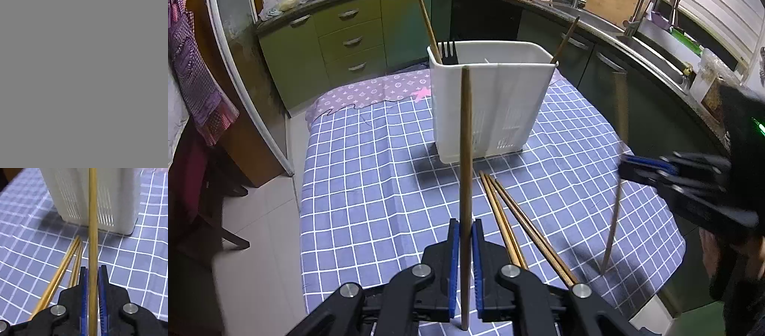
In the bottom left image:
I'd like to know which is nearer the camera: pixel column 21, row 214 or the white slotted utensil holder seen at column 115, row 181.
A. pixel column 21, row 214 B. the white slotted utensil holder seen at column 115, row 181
B
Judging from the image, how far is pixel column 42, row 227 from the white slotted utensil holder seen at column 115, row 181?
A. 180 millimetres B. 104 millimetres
A
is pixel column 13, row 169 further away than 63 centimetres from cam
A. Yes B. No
A
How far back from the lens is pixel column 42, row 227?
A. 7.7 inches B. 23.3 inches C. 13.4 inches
C
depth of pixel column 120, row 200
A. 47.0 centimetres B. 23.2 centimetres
B
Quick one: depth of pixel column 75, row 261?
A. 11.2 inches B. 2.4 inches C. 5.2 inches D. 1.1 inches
A
